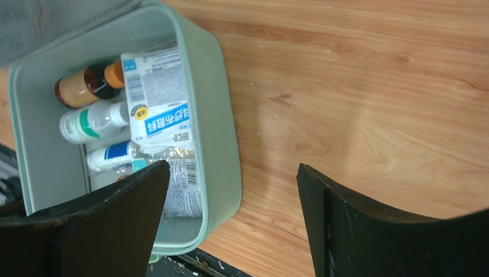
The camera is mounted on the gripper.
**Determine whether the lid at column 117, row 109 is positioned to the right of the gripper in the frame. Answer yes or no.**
no

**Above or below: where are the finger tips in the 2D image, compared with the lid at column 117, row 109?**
below

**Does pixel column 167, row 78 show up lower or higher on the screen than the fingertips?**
higher

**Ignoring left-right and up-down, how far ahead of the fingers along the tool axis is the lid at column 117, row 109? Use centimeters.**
12.5

